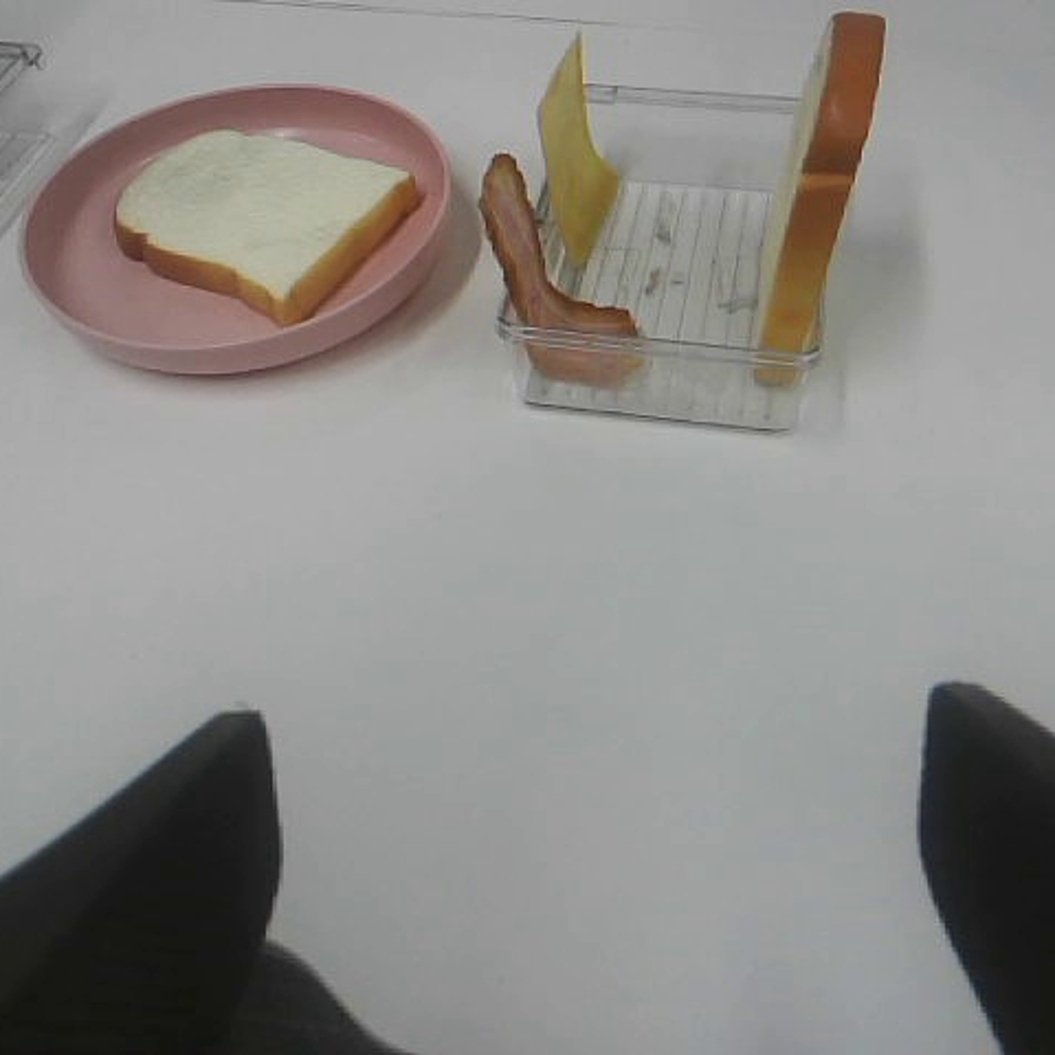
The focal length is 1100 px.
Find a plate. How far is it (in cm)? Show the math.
Location: (146, 319)
Opposite edges: (25, 229), (442, 229)
Size in the image = 442 - 25 = 417 px
Real size ≈ 19.9 cm
Depth = focal length × real size / size in the image = 1100 × 19.9 / 417 = 52.5 cm
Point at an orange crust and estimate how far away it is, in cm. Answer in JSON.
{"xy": [198, 273], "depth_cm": 52.3}
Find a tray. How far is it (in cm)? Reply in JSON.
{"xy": [678, 253], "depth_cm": 54.8}
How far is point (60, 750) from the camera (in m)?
0.39
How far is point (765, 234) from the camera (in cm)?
52.7
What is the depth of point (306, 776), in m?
0.37
